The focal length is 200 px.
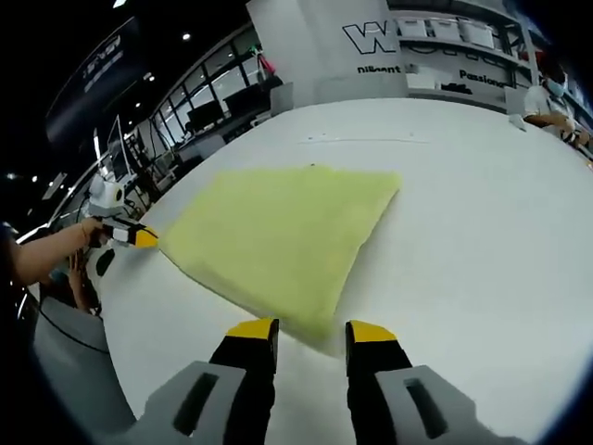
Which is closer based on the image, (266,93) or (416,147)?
(416,147)

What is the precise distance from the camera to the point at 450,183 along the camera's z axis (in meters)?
0.19

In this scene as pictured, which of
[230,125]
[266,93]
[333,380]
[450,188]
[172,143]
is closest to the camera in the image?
[333,380]

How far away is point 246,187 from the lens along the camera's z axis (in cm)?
31.9

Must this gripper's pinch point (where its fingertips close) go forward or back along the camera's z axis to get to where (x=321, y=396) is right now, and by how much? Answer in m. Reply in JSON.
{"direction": "back", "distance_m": 0.038}

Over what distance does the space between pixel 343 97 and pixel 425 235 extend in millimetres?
1080

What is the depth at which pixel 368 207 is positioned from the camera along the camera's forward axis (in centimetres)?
18.3

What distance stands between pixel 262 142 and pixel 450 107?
2.317 feet

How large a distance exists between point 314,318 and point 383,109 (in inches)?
25.73

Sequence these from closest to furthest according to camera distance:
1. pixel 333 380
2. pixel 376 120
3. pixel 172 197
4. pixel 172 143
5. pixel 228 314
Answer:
pixel 333 380
pixel 228 314
pixel 376 120
pixel 172 197
pixel 172 143

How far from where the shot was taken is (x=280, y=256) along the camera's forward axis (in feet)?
0.61

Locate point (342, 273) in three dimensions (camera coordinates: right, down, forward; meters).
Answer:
(0.026, 0.032, 0.145)

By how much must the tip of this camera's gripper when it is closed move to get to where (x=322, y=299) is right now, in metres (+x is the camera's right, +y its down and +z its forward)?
(0.000, -0.005, 0.012)

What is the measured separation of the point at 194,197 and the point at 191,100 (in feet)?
16.77

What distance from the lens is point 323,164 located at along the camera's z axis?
0.30 metres

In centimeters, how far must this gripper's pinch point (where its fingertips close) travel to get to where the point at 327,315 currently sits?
0.5

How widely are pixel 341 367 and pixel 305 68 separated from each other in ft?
9.13

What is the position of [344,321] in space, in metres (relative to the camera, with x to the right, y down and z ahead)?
(0.025, 0.062, 0.125)

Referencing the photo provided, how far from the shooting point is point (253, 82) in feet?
9.00

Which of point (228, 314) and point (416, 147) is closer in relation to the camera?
point (228, 314)

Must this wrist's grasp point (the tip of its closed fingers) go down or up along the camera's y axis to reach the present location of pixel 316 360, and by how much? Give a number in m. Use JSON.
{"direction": "down", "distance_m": 0.029}

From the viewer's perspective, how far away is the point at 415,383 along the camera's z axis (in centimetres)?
4.3

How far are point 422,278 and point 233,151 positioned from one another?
0.64 metres

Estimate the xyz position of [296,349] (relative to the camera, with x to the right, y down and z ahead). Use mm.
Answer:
(-7, 81, 118)

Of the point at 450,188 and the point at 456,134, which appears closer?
the point at 450,188

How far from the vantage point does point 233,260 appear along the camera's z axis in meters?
0.20

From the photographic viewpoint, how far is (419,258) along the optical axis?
0.463 feet
